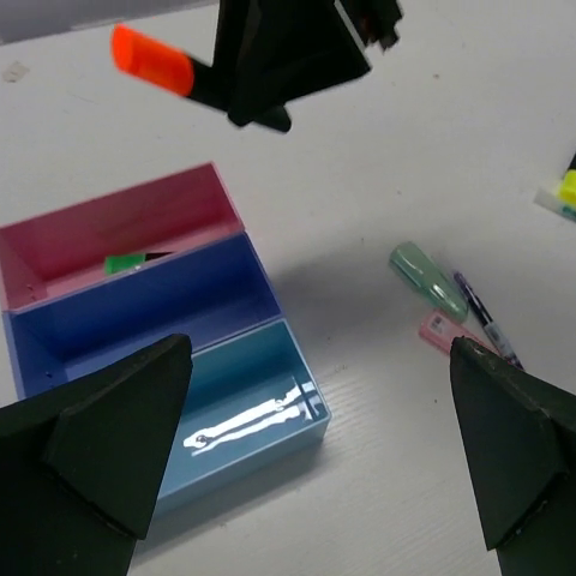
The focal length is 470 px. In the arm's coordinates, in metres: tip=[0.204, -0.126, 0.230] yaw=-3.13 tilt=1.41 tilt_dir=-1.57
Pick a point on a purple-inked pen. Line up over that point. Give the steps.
Purple-inked pen: at (501, 342)
Going straight down, the gripper lands at: (297, 466)
Error right in the image ~ 0.163 m
Error up in the image ~ 0.099 m
Image right, in the arm's axes = (cos(yaw), sin(yaw)) = (cos(-3.13), sin(-3.13)) = (-1.000, -0.012)
Image up, in the arm's axes = (-sin(yaw), cos(yaw)) = (0.012, -1.000)
Move = error right * image right + error up * image up = 0.163 * (-1.000, -0.012) + 0.099 * (0.012, -1.000) = (-0.162, -0.101) m
Goal = tip + move = (0.204, -0.126) + (-0.162, -0.101) = (0.042, -0.227) m
Length of the move = sqrt((-0.162)**2 + (-0.101)**2) = 0.191 m
Lined up already (within 0.02 m)? 0.191 >= 0.02, so no
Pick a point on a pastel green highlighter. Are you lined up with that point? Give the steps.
Pastel green highlighter: at (412, 264)
Going straight down, the gripper lands at: (297, 466)
Error right in the image ~ 0.092 m
Error up in the image ~ 0.168 m
Image right, in the arm's axes = (cos(yaw), sin(yaw)) = (cos(-3.13), sin(-3.13)) = (-1.000, -0.012)
Image up, in the arm's axes = (-sin(yaw), cos(yaw)) = (0.012, -1.000)
Move = error right * image right + error up * image up = 0.092 * (-1.000, -0.012) + 0.168 * (0.012, -1.000) = (-0.090, -0.169) m
Goal = tip + move = (0.204, -0.126) + (-0.090, -0.169) = (0.114, -0.295) m
Length of the move = sqrt((-0.090)**2 + (-0.169)**2) = 0.191 m
Lined up (within 0.02 m)? 0.191 >= 0.02, so no
